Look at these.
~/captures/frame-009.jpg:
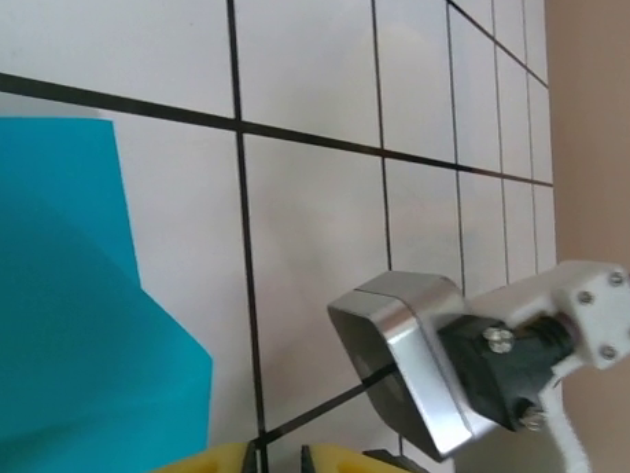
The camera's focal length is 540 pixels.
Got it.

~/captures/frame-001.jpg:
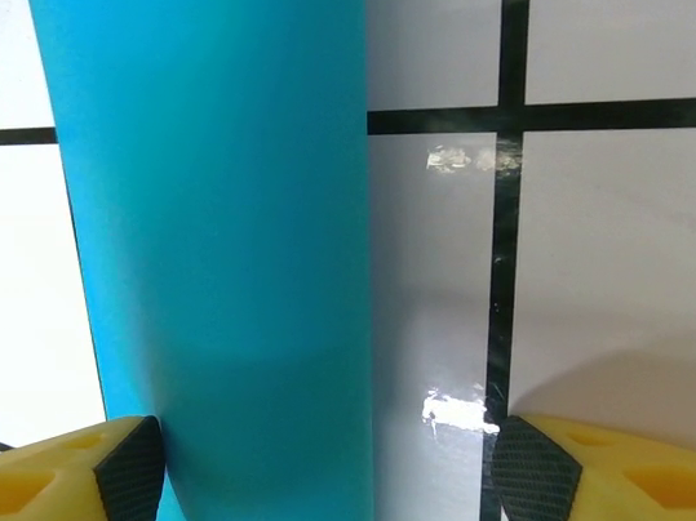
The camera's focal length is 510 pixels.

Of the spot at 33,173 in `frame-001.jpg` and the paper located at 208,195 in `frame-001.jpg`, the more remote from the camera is the spot at 33,173 in `frame-001.jpg`.
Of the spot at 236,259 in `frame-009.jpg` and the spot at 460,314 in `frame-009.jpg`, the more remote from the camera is the spot at 236,259 in `frame-009.jpg`.
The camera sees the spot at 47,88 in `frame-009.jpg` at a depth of 117 mm.
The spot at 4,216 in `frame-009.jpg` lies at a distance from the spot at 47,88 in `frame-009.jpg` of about 34 mm.
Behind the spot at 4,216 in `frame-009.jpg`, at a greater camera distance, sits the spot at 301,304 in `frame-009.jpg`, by 95 mm.
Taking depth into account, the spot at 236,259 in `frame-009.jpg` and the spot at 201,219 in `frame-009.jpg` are 19 mm apart.
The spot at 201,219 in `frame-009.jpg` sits 154 mm from the camera.
